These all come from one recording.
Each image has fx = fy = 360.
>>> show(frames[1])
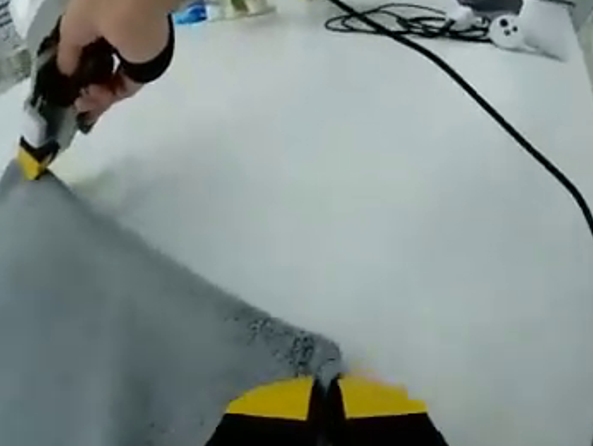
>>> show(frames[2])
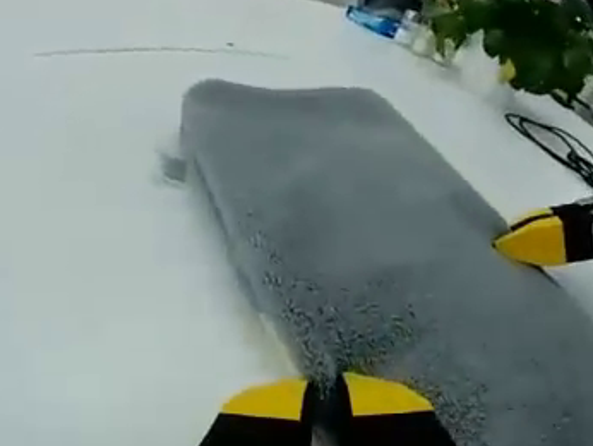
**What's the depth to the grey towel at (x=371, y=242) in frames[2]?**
16.7 cm

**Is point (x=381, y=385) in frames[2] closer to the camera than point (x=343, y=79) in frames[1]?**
yes

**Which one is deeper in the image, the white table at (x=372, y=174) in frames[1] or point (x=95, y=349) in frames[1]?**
the white table at (x=372, y=174) in frames[1]

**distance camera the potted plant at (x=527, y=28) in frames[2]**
48.4 cm

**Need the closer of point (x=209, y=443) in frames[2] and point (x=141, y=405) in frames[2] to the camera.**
point (x=209, y=443) in frames[2]

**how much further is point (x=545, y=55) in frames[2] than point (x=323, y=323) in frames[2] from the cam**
34.1 cm

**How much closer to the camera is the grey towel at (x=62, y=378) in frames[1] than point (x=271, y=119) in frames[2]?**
8.6 cm

